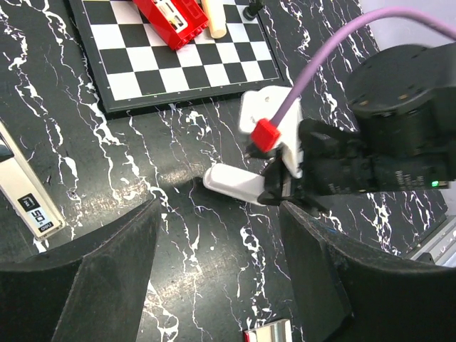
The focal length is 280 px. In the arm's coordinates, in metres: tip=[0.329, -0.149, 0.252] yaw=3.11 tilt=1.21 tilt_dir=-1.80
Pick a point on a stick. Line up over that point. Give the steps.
Stick: at (231, 184)
Spot straight below the gripper: (134, 233)
Error right in the picture ≈ 0.105 m
Error up in the picture ≈ 0.062 m
Picture right, in the arm's axes = (cos(yaw), sin(yaw)) = (cos(3.11), sin(3.11)) = (-1.000, 0.032)
Picture up, in the arm's axes = (-sin(yaw), cos(yaw)) = (-0.032, -1.000)
Move = error right * picture right + error up * picture up = 0.105 * (-1.000, 0.032) + 0.062 * (-0.032, -1.000) = (-0.107, -0.059) m
Target = tip + move = (0.329, -0.149) + (-0.107, -0.059) = (0.222, -0.208) m
Distance to move = sqrt((-0.107)^2 + (-0.059)^2) = 0.122 m
Lined up to begin with (within 0.02 m)? 0.122 >= 0.02, so no
